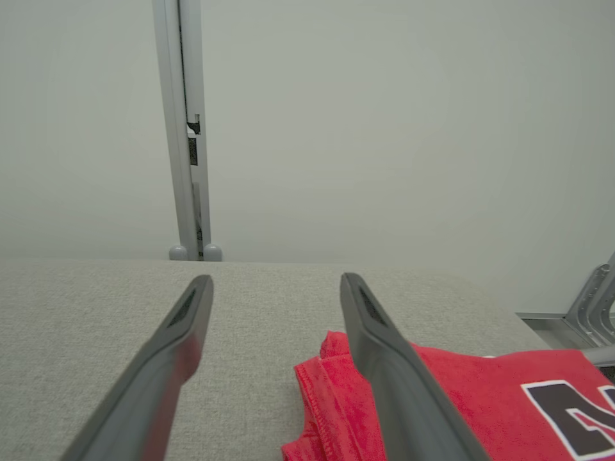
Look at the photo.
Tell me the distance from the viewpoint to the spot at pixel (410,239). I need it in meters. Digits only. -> 0.727
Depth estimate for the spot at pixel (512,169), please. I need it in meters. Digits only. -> 0.697
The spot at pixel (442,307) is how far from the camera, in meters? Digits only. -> 0.361
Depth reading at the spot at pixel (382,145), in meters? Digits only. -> 0.638
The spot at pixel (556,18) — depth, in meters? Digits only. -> 0.599
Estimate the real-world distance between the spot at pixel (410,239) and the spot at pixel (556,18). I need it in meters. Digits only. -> 0.457
